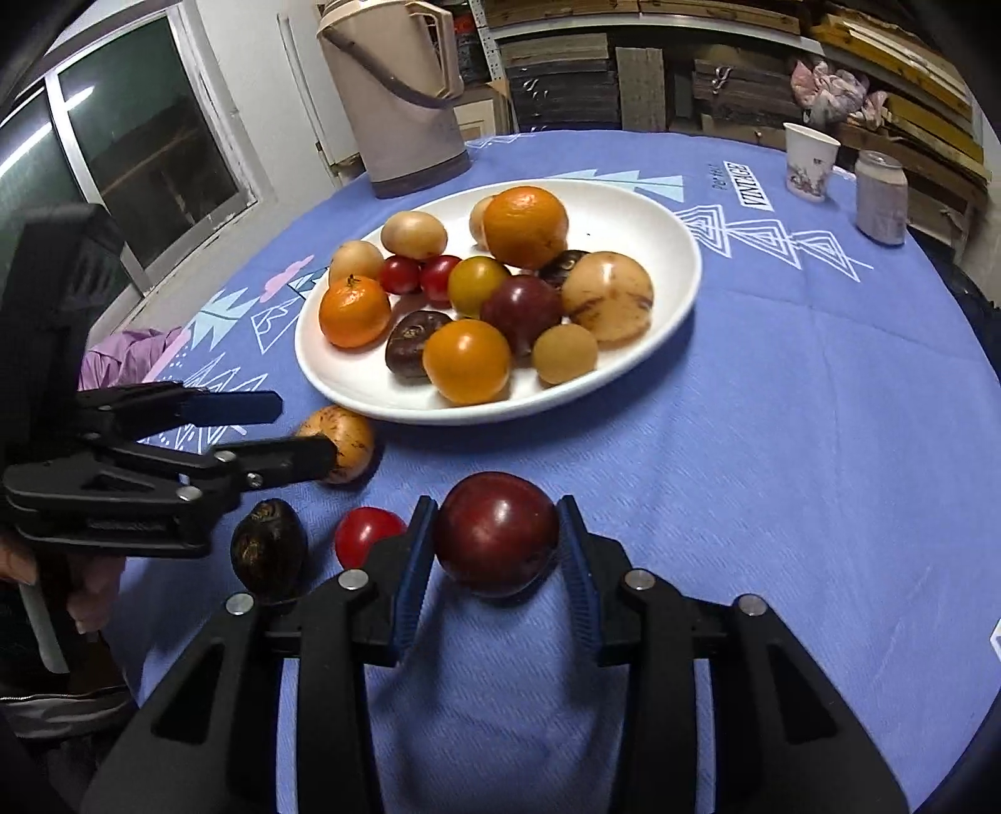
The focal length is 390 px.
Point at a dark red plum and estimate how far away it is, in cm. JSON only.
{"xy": [495, 533], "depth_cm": 10.4}
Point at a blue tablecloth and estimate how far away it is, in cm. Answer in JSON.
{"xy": [812, 439], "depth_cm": 13.3}
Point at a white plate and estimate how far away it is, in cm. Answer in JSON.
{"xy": [625, 207], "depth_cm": 24.6}
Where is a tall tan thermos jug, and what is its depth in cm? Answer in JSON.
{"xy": [400, 94], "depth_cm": 34.9}
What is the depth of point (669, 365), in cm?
18.0
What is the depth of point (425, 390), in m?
0.20
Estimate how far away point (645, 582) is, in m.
0.07
